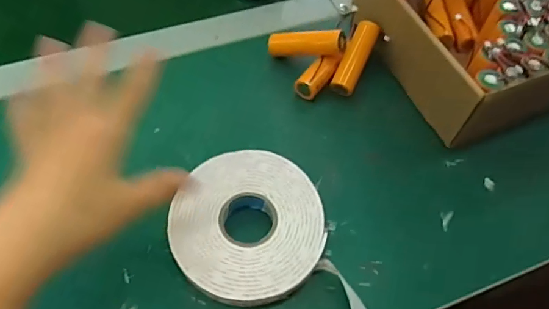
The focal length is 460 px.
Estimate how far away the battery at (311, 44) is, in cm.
42.3
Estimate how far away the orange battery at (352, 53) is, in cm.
43.1
